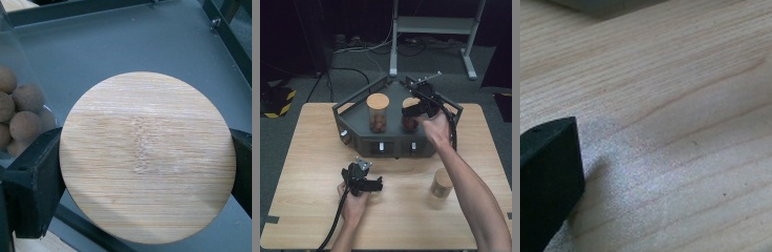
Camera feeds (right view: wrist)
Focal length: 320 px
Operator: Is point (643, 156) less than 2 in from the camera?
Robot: nope
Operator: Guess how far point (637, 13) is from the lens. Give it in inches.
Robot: 5.1
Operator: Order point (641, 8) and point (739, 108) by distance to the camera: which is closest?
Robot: point (739, 108)
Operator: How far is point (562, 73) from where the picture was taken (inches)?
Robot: 4.8
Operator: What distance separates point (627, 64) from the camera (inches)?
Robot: 4.7
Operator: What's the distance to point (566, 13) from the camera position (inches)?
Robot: 5.3
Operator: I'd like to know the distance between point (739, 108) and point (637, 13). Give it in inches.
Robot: 2.3
